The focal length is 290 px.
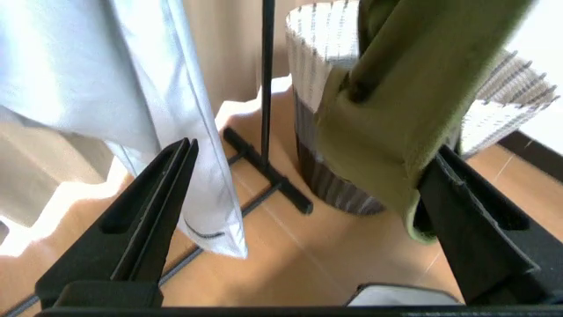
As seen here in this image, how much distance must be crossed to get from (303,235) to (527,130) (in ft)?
2.803

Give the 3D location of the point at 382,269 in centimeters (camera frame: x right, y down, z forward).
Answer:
(27.7, 29.3, 75.8)

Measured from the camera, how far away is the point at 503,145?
1.019 meters

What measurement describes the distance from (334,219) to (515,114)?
0.502 meters

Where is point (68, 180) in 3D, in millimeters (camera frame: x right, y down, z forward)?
(-575, 58, 779)

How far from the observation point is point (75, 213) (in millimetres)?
765

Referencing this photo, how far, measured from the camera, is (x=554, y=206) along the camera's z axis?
0.887 m

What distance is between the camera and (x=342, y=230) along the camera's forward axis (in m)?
0.812

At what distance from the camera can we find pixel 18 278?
66.1cm

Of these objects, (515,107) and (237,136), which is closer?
(515,107)

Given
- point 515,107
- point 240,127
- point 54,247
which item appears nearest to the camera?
point 515,107

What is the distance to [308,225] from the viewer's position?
811 millimetres

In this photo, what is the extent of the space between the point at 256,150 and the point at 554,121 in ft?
3.120

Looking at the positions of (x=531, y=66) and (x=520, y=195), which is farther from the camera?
(x=520, y=195)

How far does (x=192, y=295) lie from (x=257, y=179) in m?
0.363

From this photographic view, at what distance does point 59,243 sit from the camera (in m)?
0.722

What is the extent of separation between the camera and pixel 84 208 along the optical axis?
30.57 inches

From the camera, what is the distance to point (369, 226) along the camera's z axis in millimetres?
824

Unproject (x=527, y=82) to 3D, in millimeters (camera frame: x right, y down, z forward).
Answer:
(485, -149, 549)

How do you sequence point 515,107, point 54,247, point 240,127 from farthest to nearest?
point 240,127 > point 54,247 > point 515,107

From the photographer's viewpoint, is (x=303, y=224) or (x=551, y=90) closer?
(x=551, y=90)

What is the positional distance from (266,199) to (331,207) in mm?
192

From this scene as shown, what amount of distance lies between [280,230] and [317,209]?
0.422 ft
